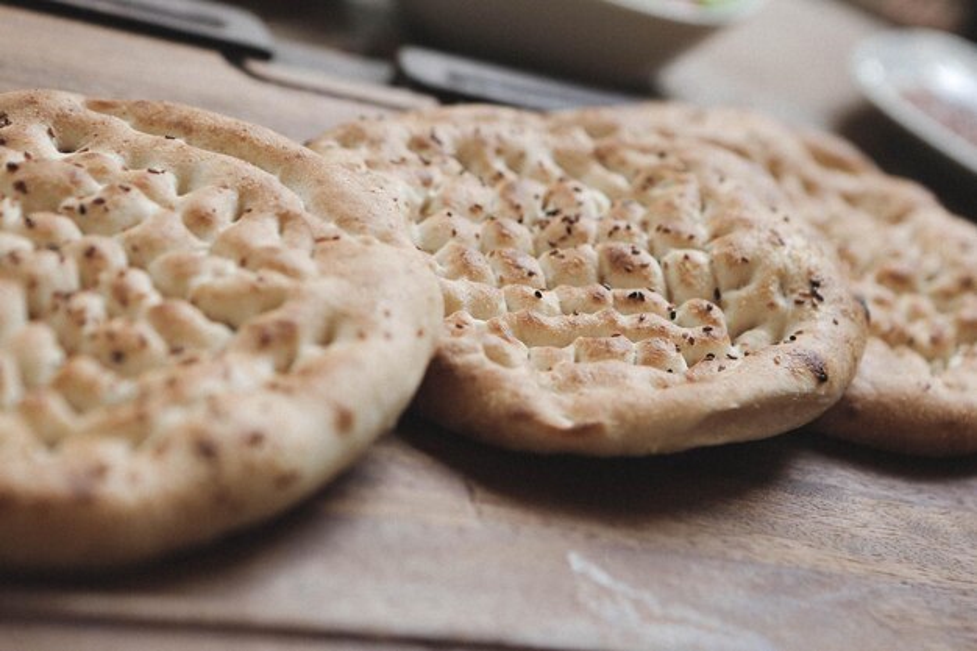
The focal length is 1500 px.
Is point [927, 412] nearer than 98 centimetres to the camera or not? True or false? True
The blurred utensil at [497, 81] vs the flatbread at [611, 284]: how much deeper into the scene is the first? Estimated 14.7 centimetres.
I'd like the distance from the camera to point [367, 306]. Its depth is about 43.8 centimetres.
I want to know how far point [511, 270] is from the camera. The camera is 48.9 centimetres from point [511, 270].
